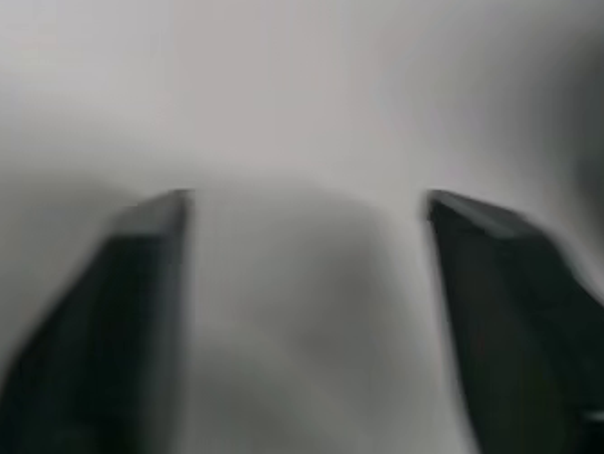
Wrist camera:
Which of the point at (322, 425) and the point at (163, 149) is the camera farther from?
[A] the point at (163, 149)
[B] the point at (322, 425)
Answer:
A
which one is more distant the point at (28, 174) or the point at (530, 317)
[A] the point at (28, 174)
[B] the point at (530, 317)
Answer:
A
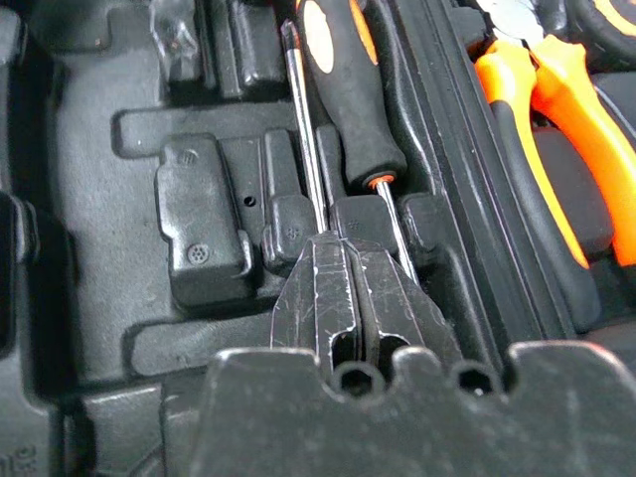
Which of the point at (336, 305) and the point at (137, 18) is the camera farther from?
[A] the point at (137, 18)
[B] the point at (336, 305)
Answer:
A
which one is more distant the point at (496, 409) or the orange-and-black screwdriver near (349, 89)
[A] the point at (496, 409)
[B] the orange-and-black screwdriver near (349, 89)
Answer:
B
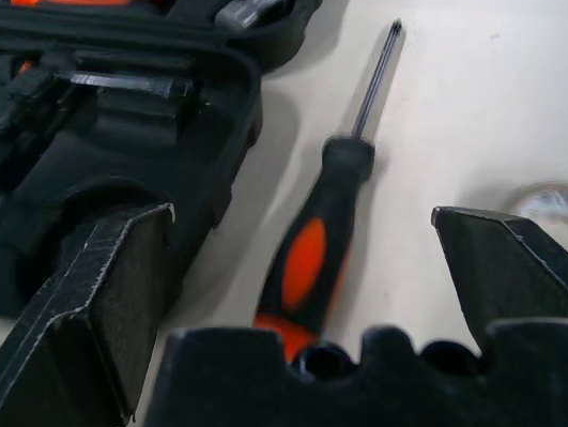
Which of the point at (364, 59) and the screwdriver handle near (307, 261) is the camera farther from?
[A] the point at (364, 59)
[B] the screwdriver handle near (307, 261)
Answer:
A
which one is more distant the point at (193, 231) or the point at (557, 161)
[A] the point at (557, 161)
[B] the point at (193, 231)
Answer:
A
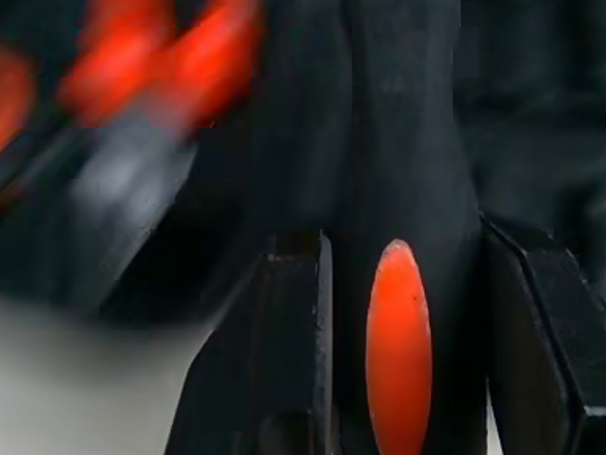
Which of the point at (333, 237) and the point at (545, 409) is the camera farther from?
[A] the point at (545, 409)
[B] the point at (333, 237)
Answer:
B
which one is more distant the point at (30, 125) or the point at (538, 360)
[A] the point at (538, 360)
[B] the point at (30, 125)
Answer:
B
